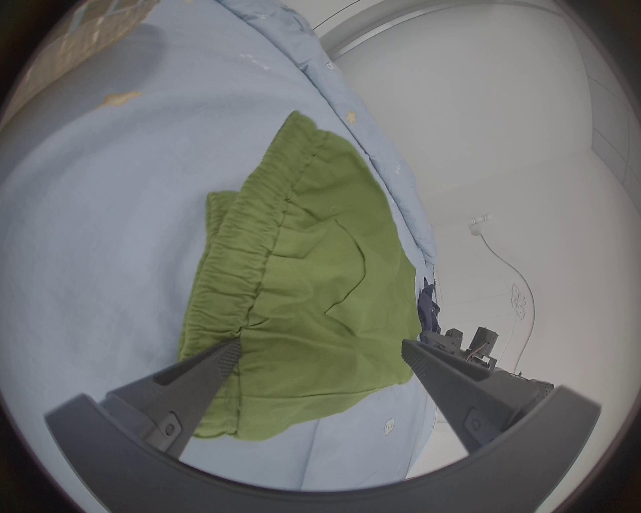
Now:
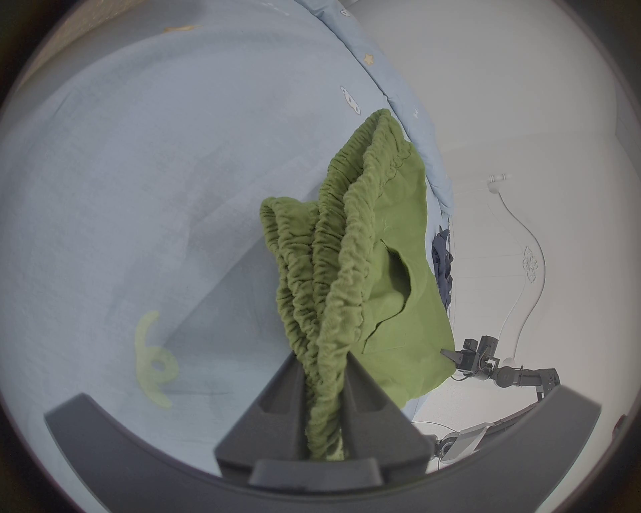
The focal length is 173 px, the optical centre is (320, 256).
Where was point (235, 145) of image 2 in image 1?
[164, 277]
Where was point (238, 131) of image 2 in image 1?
[168, 256]
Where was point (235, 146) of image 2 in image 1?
[164, 278]
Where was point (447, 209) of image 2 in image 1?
[431, 259]
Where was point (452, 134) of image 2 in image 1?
[433, 181]
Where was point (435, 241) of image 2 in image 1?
[420, 299]
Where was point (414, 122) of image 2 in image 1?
[395, 179]
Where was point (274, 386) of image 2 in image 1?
on the gripper
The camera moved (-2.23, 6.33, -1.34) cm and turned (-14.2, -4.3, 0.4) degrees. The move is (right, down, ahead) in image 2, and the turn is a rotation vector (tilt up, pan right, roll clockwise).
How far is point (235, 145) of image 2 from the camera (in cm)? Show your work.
Match in image 1: (164, 277)
Lens distortion: too large to triangulate
Estimated depth ≈ 9.2 cm
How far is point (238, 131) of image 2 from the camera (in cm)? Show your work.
Match in image 1: (168, 256)
Lens distortion: too large to triangulate
Estimated depth ≈ 9.2 cm
